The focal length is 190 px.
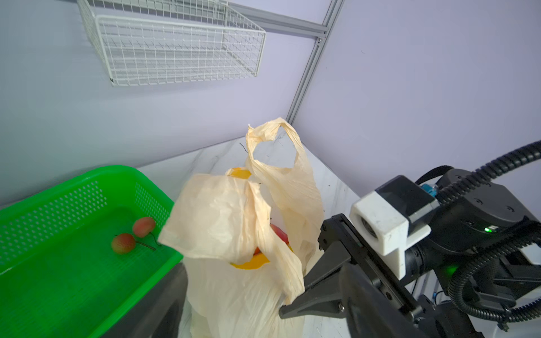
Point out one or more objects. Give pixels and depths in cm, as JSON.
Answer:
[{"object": "green basket", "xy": [58, 205], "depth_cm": 36.1}]

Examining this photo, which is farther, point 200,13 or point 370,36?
point 370,36

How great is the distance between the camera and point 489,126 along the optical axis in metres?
0.494

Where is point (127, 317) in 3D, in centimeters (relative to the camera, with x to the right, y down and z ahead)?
(-4.6, 4.7, 6.3)

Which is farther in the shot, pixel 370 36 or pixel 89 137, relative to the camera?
pixel 370 36

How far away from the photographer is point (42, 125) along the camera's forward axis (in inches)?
14.70

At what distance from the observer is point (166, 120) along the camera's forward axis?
1.771 feet

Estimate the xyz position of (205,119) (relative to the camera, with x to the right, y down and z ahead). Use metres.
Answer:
(-0.198, -0.144, 0.627)

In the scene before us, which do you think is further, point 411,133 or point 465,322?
point 411,133

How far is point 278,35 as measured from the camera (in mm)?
604

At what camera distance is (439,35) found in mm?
512

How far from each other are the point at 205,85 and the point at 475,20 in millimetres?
702

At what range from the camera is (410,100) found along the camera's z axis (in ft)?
1.954

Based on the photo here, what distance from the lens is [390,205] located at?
13.3 centimetres

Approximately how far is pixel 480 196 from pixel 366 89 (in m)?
0.615

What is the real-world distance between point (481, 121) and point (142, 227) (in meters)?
0.874

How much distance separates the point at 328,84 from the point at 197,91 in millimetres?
514

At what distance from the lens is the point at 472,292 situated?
0.183 metres
